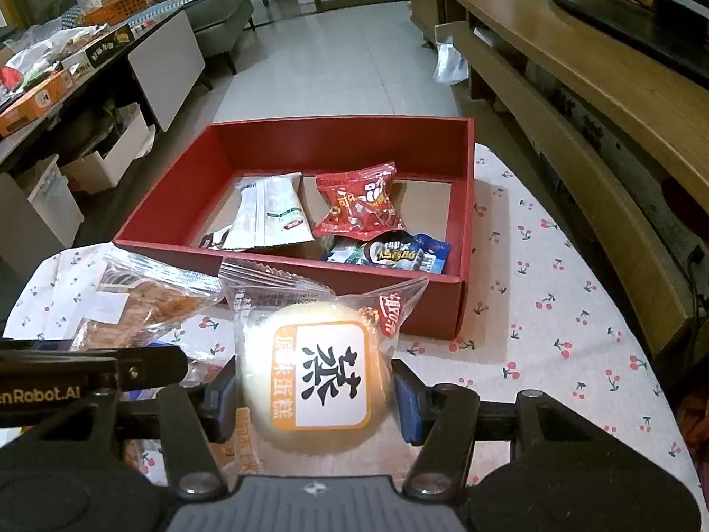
**Would you mind estimating how wide the round bun @ (256, 369) is? Tell me briefly.**
Probably around 0.044 m.

**distance the round bun @ (256, 369) and the red box @ (430, 149)
Tell me briefly.**
roughly 0.305 m

**camera to the cherry-print cloth @ (541, 323) distance pls
Tell me briefly.**
Looks like 0.256 m.

**Compute the depth of the round bun @ (256, 369) in camera coordinates. Answer in a sentence.**
Its depth is about 0.117 m.

